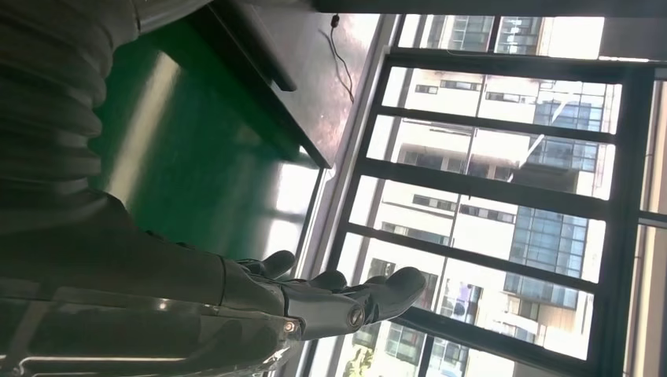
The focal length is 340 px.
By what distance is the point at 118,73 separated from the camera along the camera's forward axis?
1.157 feet
